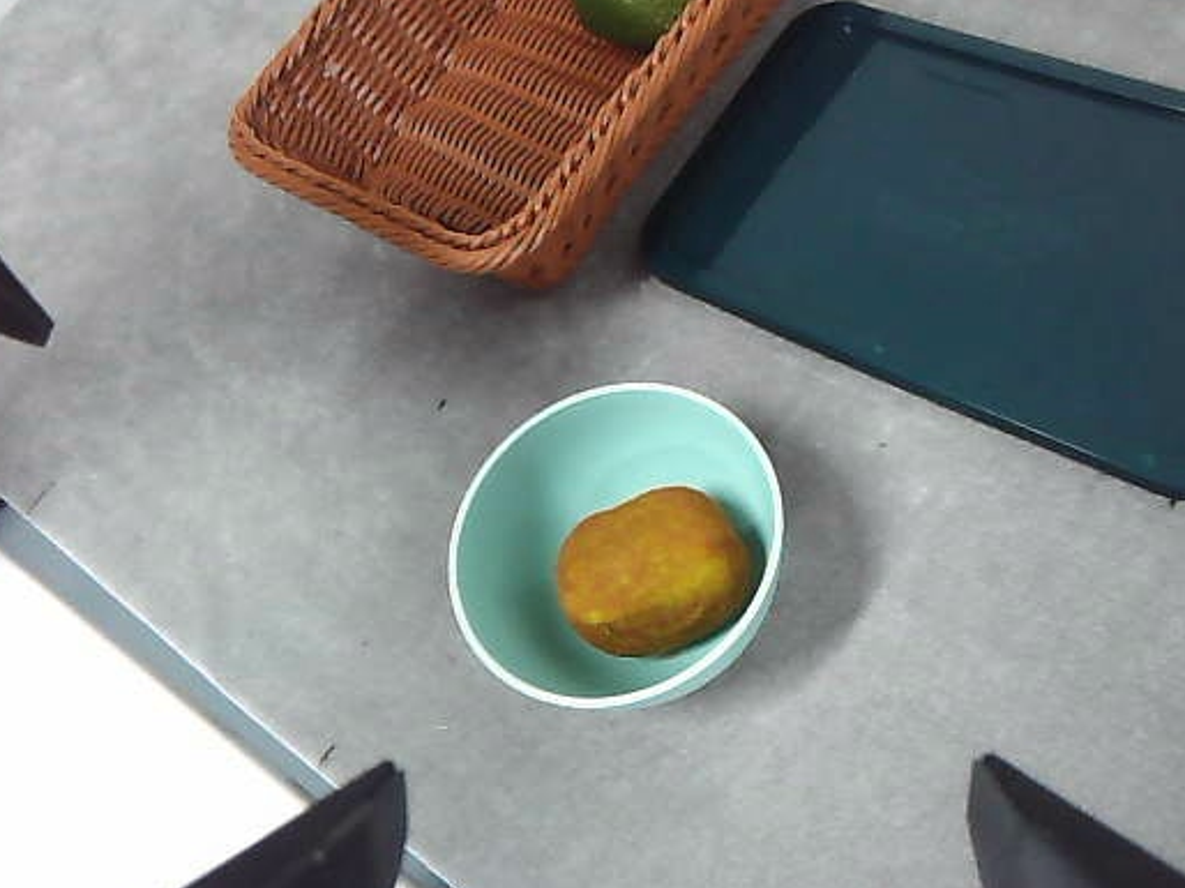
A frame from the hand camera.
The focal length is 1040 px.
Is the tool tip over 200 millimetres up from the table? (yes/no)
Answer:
Yes.
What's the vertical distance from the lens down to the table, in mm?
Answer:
362 millimetres.
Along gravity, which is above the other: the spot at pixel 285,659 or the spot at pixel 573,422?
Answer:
The spot at pixel 573,422.
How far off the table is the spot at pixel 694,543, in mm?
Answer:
44 millimetres.
